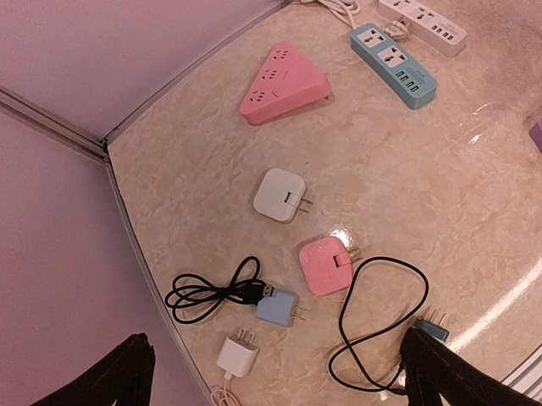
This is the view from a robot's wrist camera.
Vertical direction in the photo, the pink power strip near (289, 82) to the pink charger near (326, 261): down.
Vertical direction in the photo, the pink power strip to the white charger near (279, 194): down.
